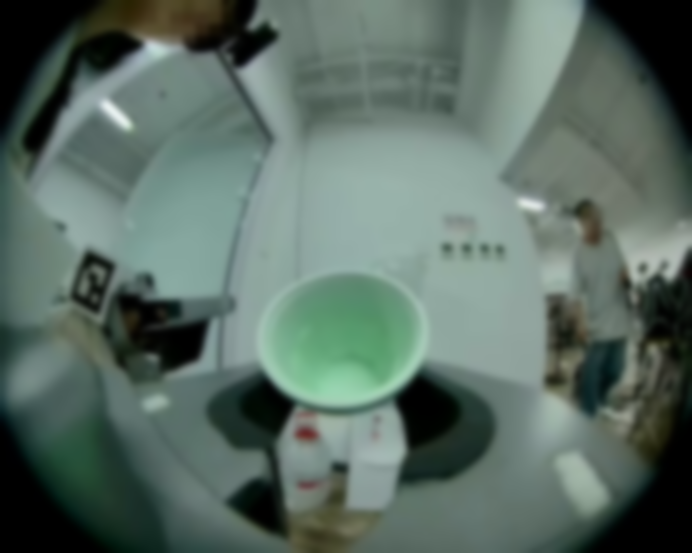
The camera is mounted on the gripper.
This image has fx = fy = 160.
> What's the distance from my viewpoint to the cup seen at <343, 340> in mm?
105 millimetres
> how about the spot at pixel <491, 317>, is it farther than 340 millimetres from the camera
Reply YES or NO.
YES
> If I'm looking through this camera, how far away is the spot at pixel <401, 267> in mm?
704 millimetres
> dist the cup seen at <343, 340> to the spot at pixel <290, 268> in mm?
1037 millimetres
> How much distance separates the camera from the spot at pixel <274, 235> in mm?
1150 millimetres
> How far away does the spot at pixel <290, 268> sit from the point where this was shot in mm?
1070 millimetres
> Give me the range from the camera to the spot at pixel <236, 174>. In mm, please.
869 millimetres
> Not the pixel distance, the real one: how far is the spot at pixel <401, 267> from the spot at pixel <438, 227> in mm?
559 millimetres
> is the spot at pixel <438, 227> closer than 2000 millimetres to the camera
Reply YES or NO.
YES
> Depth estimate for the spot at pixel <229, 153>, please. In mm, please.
819 millimetres
